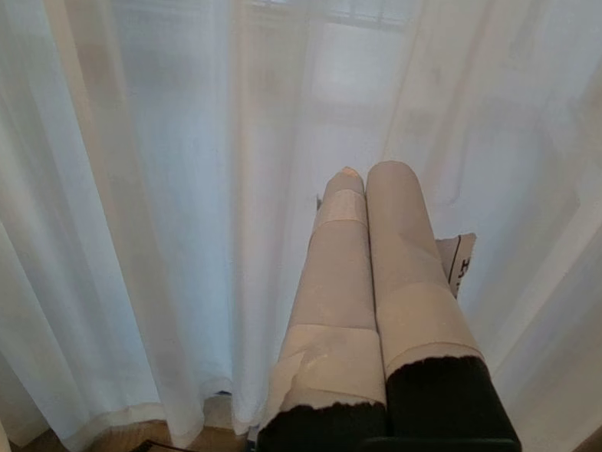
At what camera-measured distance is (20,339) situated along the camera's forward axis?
81.7 cm

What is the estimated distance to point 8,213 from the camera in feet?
2.19

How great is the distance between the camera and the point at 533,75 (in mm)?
484

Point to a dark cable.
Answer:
(139, 450)

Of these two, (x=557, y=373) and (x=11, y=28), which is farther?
(x=557, y=373)

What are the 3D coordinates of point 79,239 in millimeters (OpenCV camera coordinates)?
(-295, 17, 675)

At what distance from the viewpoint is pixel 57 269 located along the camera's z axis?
738 millimetres

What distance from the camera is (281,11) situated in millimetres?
456

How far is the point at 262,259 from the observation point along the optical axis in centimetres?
68.8

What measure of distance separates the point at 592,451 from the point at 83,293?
821 millimetres

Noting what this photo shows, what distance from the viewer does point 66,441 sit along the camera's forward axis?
1.00 metres

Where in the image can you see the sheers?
(177, 207)

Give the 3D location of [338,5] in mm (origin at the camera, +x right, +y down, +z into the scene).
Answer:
(35, -204, 452)

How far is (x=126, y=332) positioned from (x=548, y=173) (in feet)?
2.25

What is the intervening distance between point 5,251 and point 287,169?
43.8 centimetres

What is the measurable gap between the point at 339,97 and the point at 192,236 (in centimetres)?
28.2

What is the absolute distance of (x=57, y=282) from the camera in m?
0.77

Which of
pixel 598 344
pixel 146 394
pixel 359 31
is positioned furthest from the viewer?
pixel 146 394

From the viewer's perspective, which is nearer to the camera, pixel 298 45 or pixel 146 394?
pixel 298 45
